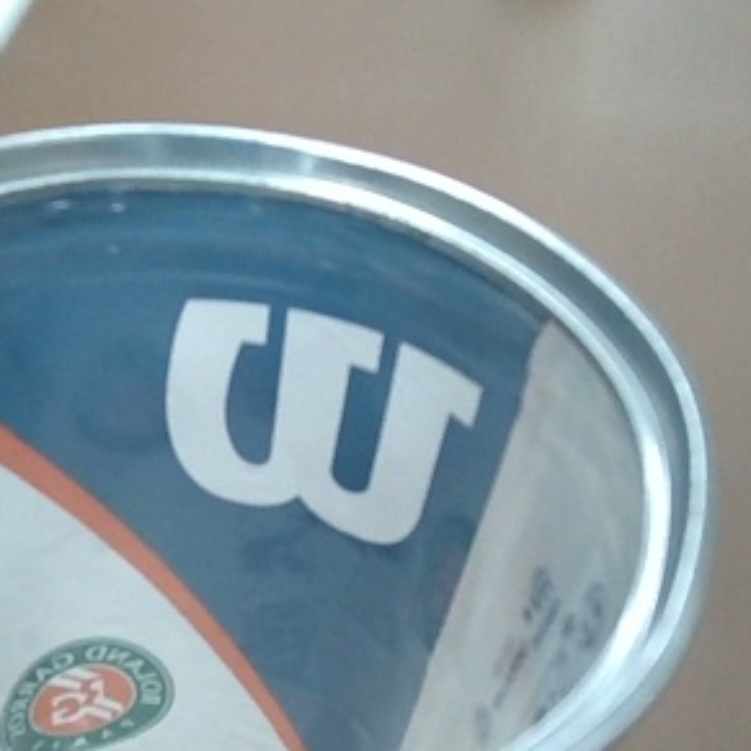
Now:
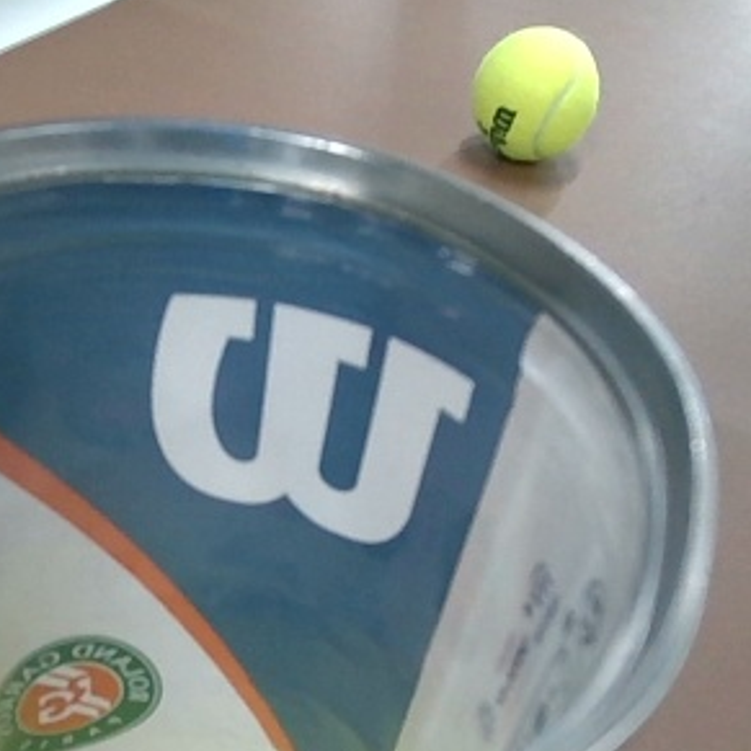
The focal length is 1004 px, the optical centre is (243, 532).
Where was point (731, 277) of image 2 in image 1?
out of view
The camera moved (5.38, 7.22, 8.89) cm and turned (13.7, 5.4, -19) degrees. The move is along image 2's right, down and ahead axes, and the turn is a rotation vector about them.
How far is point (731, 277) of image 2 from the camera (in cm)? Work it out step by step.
Same point in image 1: out of view, so can't triangulate
Depth by eye ~ 48.7 cm
